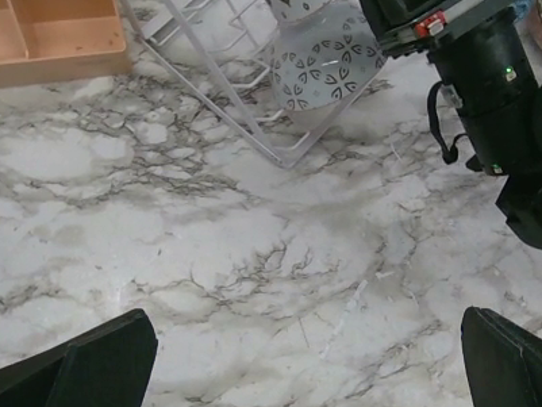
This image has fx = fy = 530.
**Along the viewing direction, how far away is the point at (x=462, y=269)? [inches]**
Around 21.3in.

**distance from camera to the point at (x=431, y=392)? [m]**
About 0.505m.

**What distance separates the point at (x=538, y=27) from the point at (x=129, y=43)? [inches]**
The distance is about 17.3in.

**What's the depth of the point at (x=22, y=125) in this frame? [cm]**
52.8cm, roughly.

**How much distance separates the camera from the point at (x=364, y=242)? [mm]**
Its depth is about 536mm.

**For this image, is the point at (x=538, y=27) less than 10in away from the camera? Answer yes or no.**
No.

